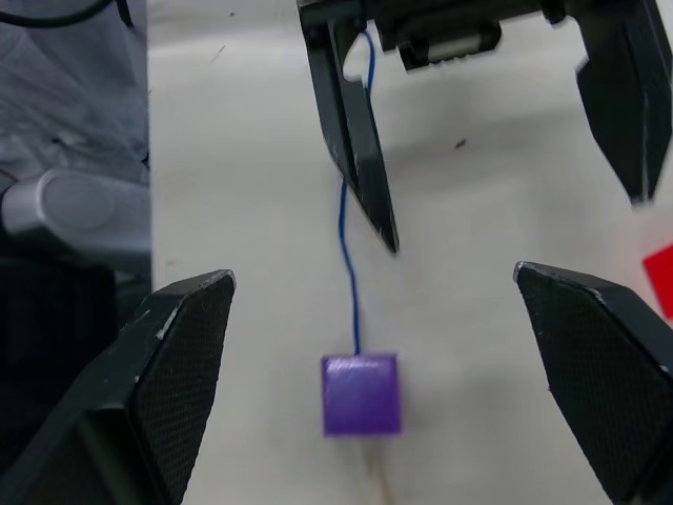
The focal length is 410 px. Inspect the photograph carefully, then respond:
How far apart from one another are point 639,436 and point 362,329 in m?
0.12

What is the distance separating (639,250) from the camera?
0.18 m

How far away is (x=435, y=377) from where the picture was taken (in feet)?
0.51

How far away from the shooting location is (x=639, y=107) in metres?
0.12

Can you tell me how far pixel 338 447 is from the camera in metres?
0.16

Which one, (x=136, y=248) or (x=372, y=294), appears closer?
(x=372, y=294)

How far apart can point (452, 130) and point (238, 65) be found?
0.442 ft

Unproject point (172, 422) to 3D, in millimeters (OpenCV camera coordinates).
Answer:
(-27, 28, 67)

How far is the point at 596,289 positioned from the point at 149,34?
0.29 metres

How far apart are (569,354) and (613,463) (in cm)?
2.0

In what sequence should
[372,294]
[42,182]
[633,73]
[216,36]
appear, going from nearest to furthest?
1. [633,73]
2. [372,294]
3. [216,36]
4. [42,182]

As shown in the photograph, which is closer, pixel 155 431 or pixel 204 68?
pixel 155 431

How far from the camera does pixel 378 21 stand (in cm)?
13.8

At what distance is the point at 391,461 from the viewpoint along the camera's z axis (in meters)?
0.15

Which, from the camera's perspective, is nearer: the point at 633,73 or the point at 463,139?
the point at 633,73

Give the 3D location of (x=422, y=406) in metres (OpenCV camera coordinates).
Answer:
(0.032, 0.059, 0.154)

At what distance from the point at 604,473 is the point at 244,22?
283mm

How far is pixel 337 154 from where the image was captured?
0.14 metres

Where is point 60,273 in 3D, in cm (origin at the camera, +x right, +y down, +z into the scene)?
(-25.2, 2.2, 37.2)

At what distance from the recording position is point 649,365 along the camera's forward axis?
0.198ft

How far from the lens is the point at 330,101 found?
14.0 centimetres

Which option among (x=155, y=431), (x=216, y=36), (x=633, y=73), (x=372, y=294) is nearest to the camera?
(x=155, y=431)

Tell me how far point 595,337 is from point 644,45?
0.10 m
